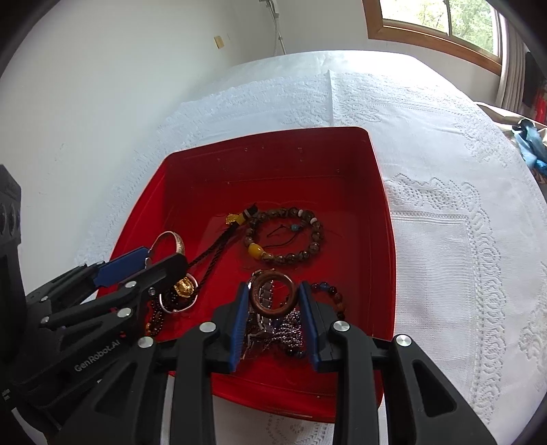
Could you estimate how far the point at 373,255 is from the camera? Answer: about 6.3 inches
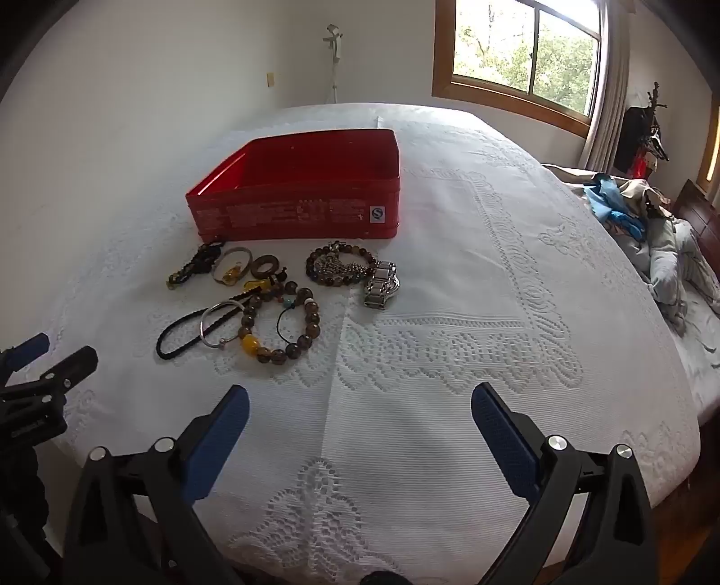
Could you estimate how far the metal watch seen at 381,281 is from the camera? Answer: about 9.1 inches
